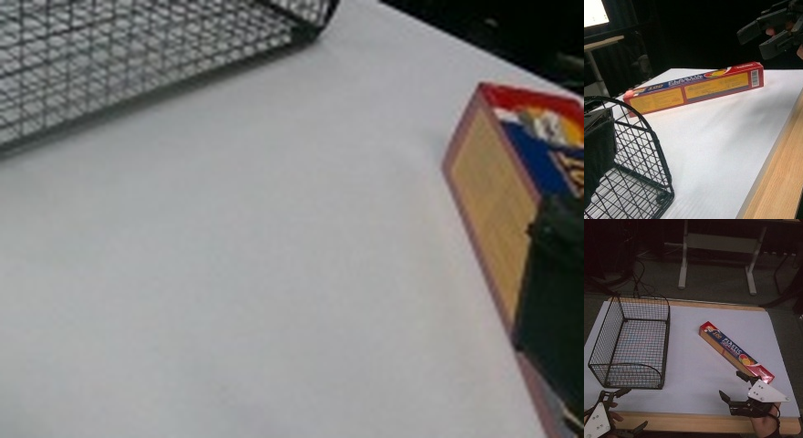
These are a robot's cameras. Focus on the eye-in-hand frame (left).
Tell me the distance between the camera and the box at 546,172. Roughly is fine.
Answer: It's 322 mm away.
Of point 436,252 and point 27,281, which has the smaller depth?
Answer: Point 27,281 is closer.
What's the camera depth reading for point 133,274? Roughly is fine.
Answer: 288 mm, roughly.
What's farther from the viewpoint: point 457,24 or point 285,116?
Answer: My answer is point 457,24.
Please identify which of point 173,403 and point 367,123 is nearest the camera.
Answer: point 173,403
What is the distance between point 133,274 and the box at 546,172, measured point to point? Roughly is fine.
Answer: My estimate is 178 mm.
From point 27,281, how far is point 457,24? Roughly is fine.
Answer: Roughly 2150 mm in a straight line.
